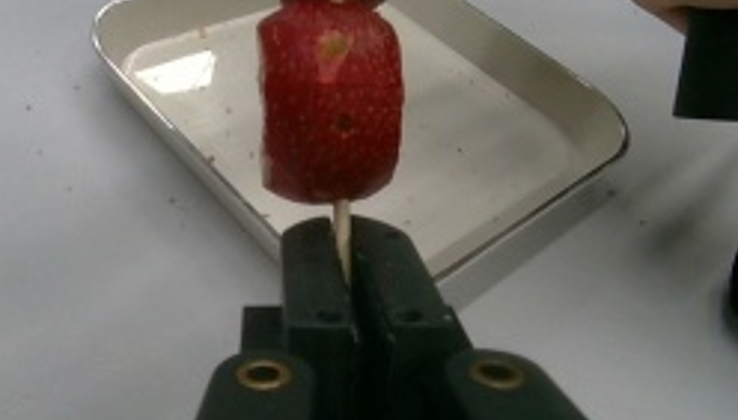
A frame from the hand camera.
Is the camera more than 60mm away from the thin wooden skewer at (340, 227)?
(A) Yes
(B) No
(A)
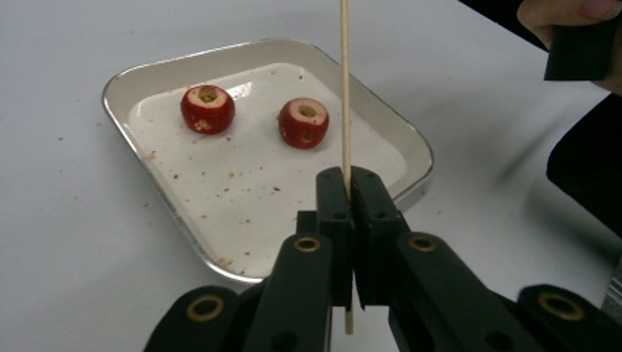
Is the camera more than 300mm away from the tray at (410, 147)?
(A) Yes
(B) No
(B)
